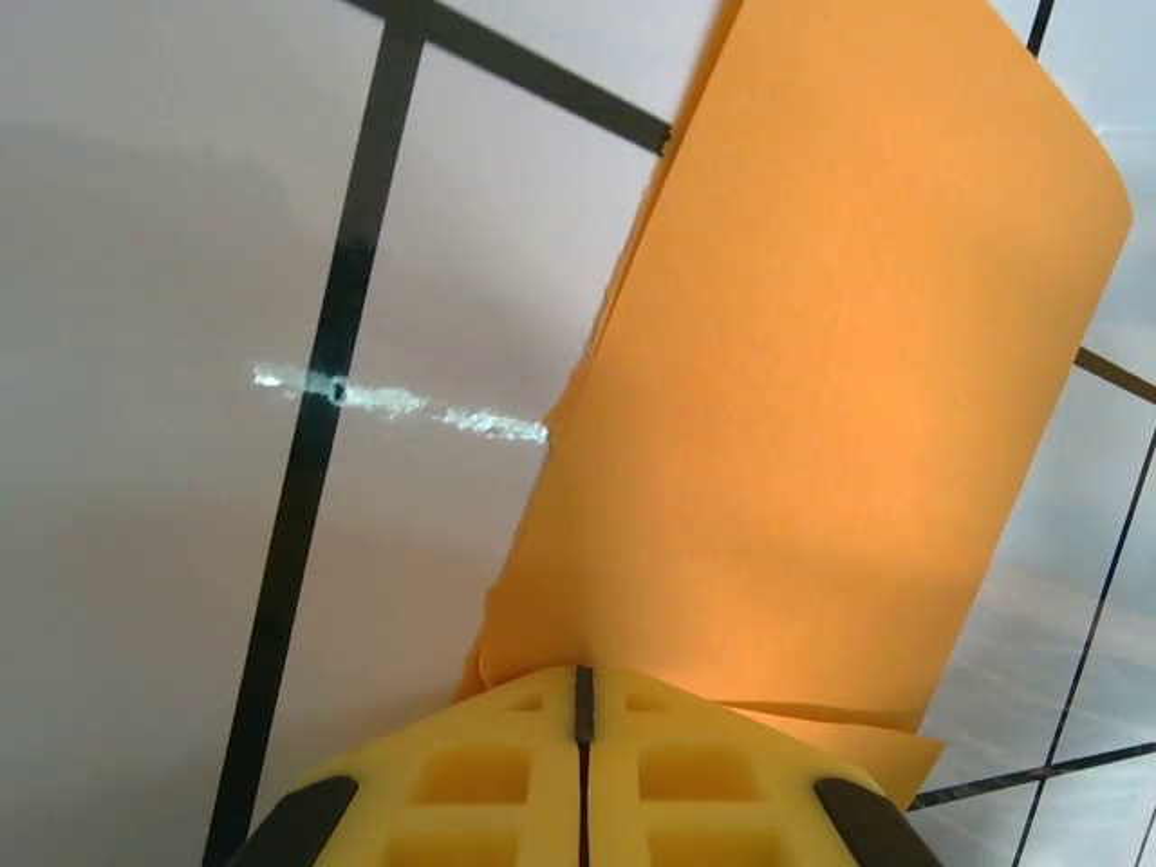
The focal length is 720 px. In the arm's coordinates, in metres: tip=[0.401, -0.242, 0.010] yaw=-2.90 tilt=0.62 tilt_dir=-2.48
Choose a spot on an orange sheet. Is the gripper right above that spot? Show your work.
Orange sheet: pixel (801, 419)
Spot straight below the gripper: (580, 693)
Error right in the picture ≈ 0.038 m
Error up in the picture ≈ 0.033 m
Picture right, in the arm's axes = (cos(yaw), sin(yaw)) = (cos(-2.90), sin(-2.90)) = (-0.971, -0.239)
Picture up, in the arm's axes = (-sin(yaw), cos(yaw)) = (0.239, -0.971)
Move = error right × picture right + error up × picture up = 0.038 × (-0.971, -0.239) + 0.033 × (0.239, -0.971) = (-0.029, -0.041) m
Target = tip + move = (0.401, -0.242) + (-0.029, -0.041) = (0.372, -0.283) m
Distance to move = √((-0.029)² + (-0.041)²) = 0.050 m
Lined up (within 0.02 m)? 0.050 ≥ 0.02, so no
